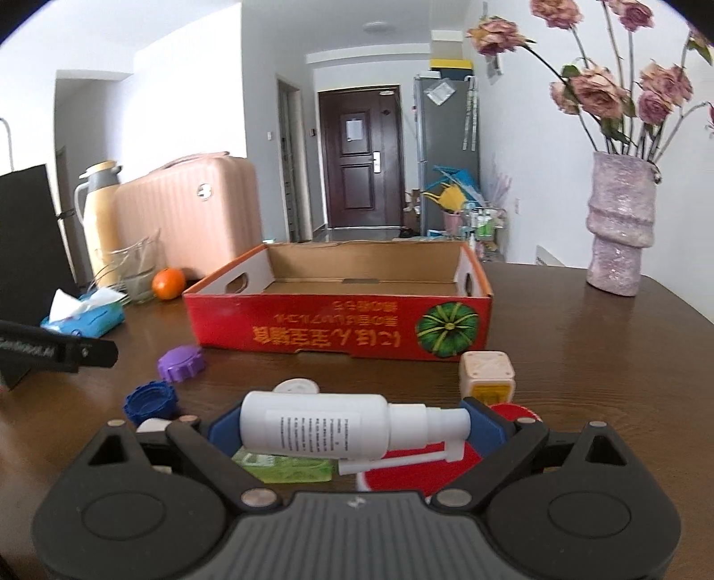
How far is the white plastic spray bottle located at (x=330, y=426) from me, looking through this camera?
11.4 centimetres
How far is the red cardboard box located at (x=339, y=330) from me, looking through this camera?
32.5 centimetres
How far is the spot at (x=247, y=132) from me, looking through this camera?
242.8 centimetres
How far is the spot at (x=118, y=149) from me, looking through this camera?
251.6 centimetres
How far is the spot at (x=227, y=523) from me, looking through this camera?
4.8 centimetres
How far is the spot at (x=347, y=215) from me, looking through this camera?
479.0 centimetres
